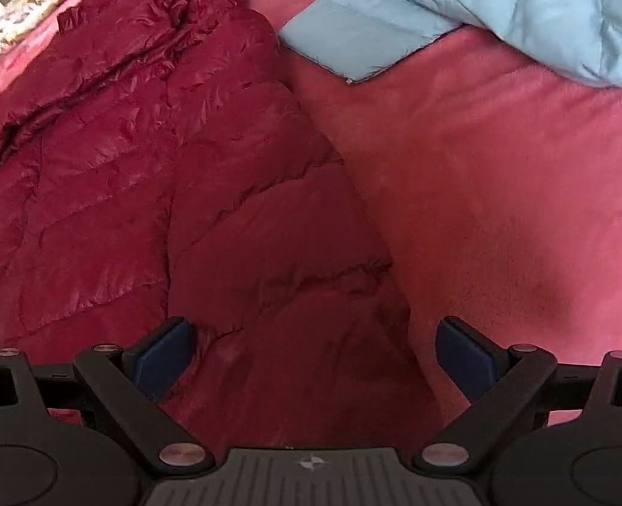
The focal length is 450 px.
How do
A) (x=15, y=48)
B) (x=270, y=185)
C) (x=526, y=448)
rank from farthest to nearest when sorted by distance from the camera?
1. (x=15, y=48)
2. (x=270, y=185)
3. (x=526, y=448)

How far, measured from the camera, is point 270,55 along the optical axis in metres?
0.269

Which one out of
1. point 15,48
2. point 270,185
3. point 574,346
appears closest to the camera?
point 574,346

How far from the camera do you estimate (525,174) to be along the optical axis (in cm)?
19.2

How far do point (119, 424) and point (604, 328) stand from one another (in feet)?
0.553

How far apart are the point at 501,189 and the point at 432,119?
0.191ft

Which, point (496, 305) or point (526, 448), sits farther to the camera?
point (496, 305)

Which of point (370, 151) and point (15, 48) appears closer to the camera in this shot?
point (370, 151)

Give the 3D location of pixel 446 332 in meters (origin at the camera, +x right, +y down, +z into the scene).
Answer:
(0.038, 0.023, 0.123)

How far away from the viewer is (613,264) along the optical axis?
15.7cm

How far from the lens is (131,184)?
0.831ft

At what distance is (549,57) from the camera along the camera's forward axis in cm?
20.0

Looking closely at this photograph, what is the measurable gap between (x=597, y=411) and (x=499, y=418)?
0.018 metres

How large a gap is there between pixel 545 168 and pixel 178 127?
20.9 centimetres

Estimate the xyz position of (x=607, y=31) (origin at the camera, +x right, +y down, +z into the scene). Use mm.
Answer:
(152, -113, 174)

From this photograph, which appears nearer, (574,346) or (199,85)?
(574,346)

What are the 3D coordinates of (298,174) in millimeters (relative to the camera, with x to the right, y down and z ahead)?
(-6, -37, 212)

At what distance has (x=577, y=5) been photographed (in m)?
0.180

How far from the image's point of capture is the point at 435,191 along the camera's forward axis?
8.21 inches

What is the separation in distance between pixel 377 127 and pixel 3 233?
0.303 metres

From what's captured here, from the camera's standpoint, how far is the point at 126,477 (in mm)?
53

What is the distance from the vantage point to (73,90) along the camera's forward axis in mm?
314

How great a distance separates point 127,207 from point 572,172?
236mm
